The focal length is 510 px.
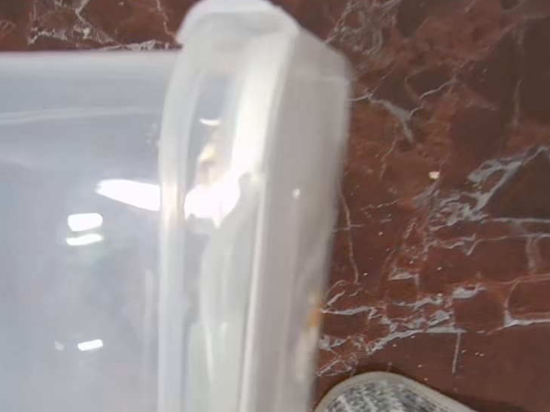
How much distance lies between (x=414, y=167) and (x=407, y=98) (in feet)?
0.135

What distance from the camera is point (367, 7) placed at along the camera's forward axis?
0.361 metres

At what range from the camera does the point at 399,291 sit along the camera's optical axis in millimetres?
315

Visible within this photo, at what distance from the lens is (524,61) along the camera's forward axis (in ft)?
1.155

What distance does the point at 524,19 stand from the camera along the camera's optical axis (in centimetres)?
35.9

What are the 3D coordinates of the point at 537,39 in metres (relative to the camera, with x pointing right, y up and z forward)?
(0.153, 0.088, 0.355)

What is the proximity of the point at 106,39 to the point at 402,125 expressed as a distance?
0.663 ft

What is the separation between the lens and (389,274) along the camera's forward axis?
1.043 feet

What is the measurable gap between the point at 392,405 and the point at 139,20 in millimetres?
281

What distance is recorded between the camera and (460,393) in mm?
301

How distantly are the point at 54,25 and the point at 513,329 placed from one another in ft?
1.138

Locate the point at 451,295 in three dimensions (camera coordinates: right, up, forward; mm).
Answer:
(101, -51, 315)

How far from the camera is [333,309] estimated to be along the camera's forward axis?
31.2cm

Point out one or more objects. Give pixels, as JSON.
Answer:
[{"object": "lunch box", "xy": [84, 314]}]

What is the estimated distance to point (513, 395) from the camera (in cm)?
30.1
